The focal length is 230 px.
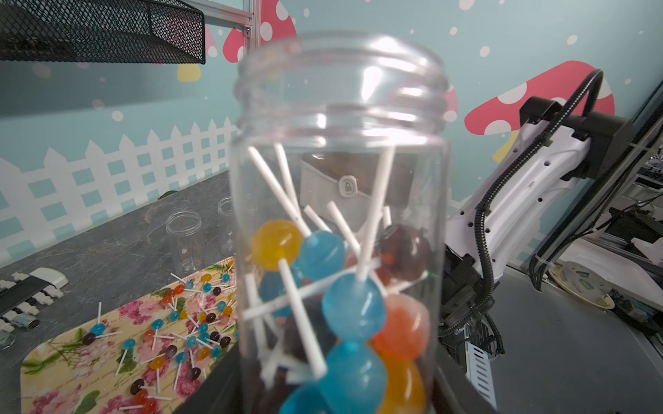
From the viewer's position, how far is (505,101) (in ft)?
1.889

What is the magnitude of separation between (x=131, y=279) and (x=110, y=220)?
23.6 centimetres

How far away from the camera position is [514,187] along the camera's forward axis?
28.8cm

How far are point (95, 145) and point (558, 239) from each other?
1153mm

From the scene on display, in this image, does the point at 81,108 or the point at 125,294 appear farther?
the point at 81,108

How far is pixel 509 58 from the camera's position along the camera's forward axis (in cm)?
54.2

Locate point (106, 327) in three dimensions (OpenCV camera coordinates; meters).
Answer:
(-0.350, 0.182, 0.354)

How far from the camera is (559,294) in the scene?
64.4cm

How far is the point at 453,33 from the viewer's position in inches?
22.18

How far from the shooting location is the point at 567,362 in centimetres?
47.8

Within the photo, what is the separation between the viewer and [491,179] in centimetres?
30.3

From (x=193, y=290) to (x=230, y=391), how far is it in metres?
0.443

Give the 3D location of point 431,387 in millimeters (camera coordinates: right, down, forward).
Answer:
(27, 49, 65)

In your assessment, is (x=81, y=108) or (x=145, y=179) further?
(x=145, y=179)

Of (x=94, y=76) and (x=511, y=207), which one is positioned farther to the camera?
(x=94, y=76)

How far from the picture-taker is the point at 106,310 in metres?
0.377

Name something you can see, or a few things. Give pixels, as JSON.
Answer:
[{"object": "jar", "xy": [340, 178]}]

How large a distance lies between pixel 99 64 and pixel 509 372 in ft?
3.208
